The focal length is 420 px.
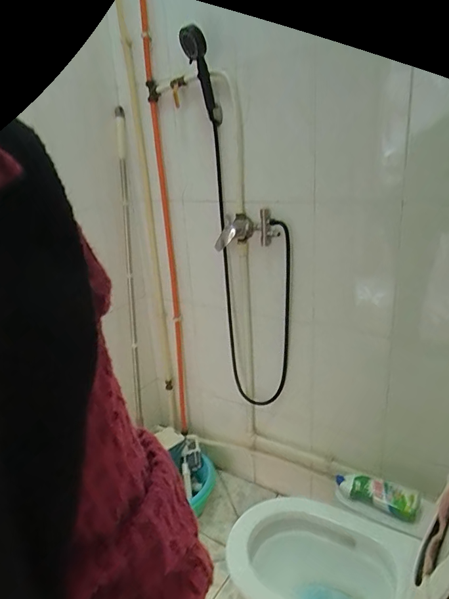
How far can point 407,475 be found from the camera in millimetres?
1337

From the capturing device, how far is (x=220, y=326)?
1493 millimetres

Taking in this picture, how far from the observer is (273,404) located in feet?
5.088

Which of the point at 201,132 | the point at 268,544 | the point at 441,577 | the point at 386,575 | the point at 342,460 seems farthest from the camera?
the point at 342,460

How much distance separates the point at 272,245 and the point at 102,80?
841mm

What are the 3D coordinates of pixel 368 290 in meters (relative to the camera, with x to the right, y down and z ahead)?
(0.414, -0.025, 1.216)

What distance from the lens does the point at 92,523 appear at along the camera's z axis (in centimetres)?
25.6

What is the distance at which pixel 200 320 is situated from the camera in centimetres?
154.5

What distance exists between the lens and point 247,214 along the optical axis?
1316mm

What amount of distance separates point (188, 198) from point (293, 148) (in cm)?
38.8

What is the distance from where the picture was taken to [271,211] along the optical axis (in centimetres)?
132.0

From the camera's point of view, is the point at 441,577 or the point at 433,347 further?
the point at 433,347

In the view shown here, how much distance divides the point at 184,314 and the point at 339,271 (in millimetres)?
604

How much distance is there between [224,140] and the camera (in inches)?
50.16

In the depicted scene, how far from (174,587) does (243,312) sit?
1.198 meters

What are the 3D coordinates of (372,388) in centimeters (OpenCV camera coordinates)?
(47.1, 28.3, 134.8)

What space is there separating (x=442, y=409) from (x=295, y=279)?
0.654 m

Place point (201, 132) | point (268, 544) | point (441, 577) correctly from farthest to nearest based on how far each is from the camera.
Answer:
point (201, 132)
point (268, 544)
point (441, 577)

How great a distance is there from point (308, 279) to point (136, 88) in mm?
828

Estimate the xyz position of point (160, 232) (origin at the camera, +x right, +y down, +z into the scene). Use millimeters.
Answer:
(-232, -241, 1533)

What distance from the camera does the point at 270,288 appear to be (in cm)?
137.0

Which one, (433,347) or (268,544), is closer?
(268,544)

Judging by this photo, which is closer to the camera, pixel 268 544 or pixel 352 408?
pixel 268 544
